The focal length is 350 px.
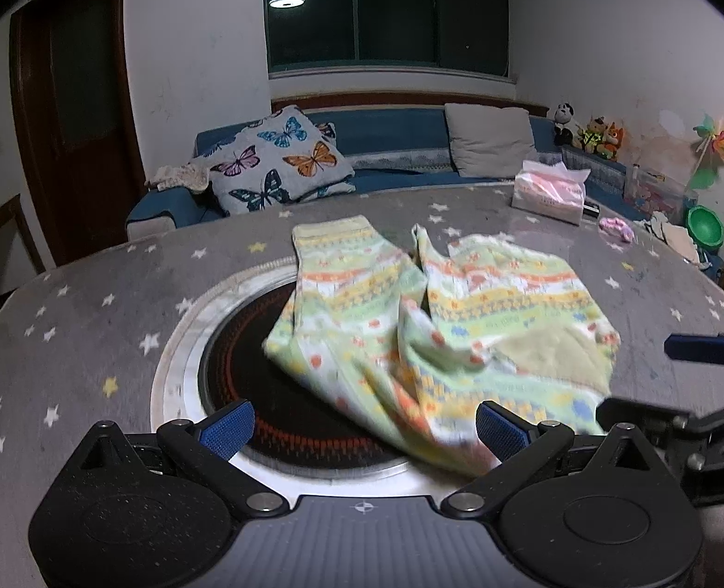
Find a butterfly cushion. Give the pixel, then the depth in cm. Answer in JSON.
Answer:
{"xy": [280, 160], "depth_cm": 139.2}

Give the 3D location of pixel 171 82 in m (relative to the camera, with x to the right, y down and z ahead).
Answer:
(-1.014, -1.158, 1.391)

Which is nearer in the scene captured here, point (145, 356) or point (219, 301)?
point (145, 356)

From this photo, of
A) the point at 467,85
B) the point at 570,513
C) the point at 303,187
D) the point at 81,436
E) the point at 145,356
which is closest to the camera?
the point at 570,513

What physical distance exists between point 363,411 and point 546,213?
18.11 inches

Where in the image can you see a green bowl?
[705,224]

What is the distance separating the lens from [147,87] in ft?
4.440

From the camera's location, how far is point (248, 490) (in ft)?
0.200

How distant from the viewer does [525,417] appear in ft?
0.518

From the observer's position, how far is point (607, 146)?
1.670m

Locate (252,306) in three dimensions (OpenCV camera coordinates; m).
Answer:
(-0.108, 0.011, 0.331)

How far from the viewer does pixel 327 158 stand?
147.8cm

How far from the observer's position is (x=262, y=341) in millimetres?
289

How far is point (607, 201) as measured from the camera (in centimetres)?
148.0

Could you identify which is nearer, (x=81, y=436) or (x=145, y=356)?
(x=81, y=436)

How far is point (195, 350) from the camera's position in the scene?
279mm

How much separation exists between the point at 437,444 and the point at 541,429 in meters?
0.087

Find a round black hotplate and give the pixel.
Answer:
(252, 391)

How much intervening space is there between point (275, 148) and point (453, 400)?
1470 millimetres

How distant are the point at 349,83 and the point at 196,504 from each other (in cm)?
250.9
